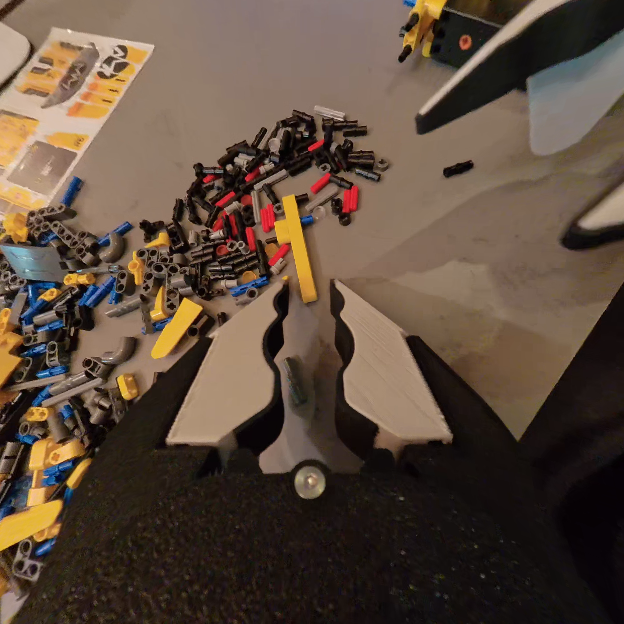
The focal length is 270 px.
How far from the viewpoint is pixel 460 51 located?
17.0 cm

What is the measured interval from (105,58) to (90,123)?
0.073m

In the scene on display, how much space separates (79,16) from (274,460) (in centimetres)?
43.6

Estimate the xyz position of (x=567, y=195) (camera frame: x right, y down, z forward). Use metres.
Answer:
(0.141, -0.064, 0.149)

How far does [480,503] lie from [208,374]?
0.235 feet

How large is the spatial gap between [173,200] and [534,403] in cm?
24.4

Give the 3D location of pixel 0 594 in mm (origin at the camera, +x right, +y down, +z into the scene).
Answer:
(-156, 141, 135)

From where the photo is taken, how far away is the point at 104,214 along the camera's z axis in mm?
195

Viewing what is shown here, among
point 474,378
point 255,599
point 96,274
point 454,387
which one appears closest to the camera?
point 255,599

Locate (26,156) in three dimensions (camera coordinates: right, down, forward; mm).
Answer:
(-237, -128, 222)

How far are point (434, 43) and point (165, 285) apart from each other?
231mm

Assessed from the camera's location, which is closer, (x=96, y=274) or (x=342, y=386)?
(x=342, y=386)

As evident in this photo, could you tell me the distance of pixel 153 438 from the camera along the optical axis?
0.063 meters

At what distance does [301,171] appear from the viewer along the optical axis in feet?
0.589

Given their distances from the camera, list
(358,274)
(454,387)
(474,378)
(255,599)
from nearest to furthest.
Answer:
1. (255,599)
2. (454,387)
3. (474,378)
4. (358,274)

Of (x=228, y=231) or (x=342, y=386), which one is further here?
(x=228, y=231)

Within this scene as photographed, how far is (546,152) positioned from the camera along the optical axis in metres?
0.122

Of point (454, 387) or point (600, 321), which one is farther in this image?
point (600, 321)

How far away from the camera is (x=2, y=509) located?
0.148 meters

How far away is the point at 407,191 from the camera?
0.165 meters

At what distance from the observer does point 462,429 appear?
6.6 cm

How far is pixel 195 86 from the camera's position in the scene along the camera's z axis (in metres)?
0.214

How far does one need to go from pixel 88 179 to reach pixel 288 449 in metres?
0.244
